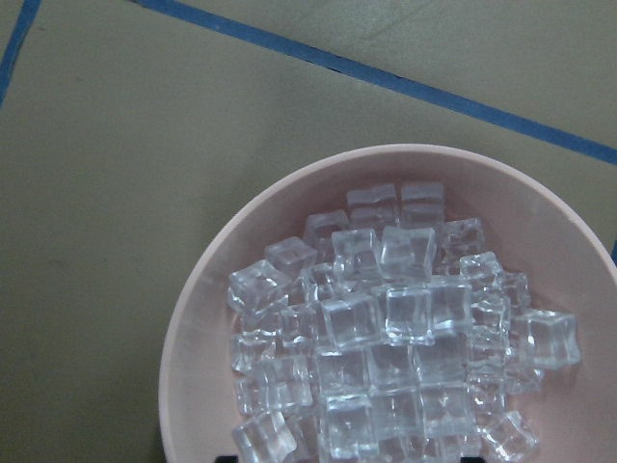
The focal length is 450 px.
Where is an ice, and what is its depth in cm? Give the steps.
Location: (408, 250)
Edges: (381, 252), (434, 254)
Span in the image = √((434 - 381)² + (254 - 252)²) = 53 px
Actual span ≈ 2.7 cm
Depth = focal length × actual span / span in the image = 450 × 2.7 / 53 = 22.9 cm
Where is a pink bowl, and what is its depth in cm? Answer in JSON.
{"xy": [536, 235], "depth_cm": 21.0}
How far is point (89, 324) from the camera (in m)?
0.273
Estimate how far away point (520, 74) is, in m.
0.289
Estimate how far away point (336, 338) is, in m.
0.221
